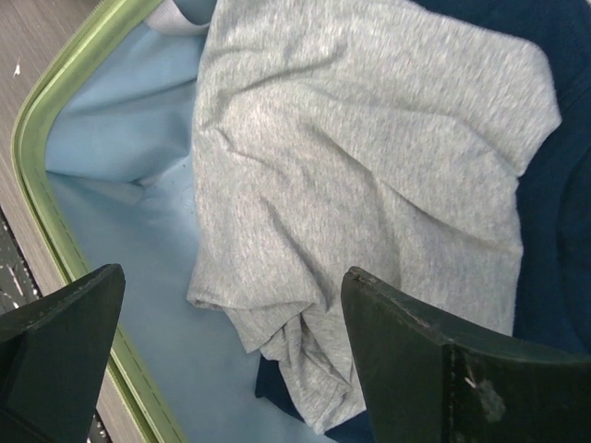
you're the gripper. is the navy garment seen at (574, 193) less than 310 mm from your fingertips? Answer yes or no.
yes
The grey garment seen at (376, 117) sits on which side of the fingers, left or right?
right
I'd like the distance from the camera to the grey garment seen at (376, 117).
approx. 231 mm
